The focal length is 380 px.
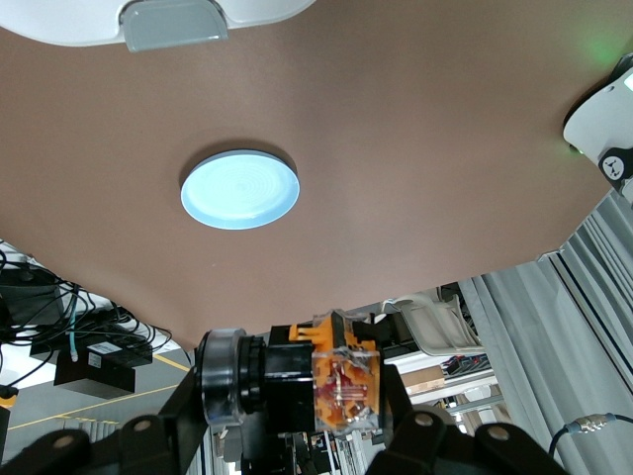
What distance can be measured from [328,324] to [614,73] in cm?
70.1

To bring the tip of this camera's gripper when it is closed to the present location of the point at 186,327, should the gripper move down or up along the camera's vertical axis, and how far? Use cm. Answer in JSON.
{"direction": "down", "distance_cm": 18.3}

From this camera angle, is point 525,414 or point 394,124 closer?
point 394,124

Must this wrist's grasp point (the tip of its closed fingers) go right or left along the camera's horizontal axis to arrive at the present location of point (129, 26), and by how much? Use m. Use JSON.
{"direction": "left", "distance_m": 0.109}

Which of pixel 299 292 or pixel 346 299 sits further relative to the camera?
pixel 346 299

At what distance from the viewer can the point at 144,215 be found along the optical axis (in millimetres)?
631

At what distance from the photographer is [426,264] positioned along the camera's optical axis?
1064mm

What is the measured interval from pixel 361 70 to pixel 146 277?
1.944 feet

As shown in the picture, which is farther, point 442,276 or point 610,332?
point 610,332

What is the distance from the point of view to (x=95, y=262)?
711 millimetres

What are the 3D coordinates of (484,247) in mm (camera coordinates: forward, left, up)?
(1052, -456, -24)

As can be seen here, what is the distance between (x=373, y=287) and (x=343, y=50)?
76.5cm

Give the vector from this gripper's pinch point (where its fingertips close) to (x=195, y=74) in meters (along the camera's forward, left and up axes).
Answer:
(0.281, 0.133, 0.252)

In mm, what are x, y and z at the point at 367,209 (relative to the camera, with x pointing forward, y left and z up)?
(764, -97, 59)

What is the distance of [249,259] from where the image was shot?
0.82 m

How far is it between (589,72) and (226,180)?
0.58 m

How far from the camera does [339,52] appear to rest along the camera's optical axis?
0.46 metres

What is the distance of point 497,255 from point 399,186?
57.2 centimetres

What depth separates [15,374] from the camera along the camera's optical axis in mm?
1056

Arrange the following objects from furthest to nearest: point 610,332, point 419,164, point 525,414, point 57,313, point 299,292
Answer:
point 525,414
point 610,332
point 299,292
point 57,313
point 419,164

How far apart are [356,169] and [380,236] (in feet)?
0.83

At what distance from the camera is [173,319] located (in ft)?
3.26

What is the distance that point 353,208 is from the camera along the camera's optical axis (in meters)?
0.75

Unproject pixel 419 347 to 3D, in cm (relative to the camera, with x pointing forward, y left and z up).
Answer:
(179.9, -47.6, -51.2)

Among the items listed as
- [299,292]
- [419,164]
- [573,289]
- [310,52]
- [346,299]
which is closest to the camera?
[310,52]

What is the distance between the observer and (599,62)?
0.57 metres

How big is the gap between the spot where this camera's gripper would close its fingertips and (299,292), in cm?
87.0
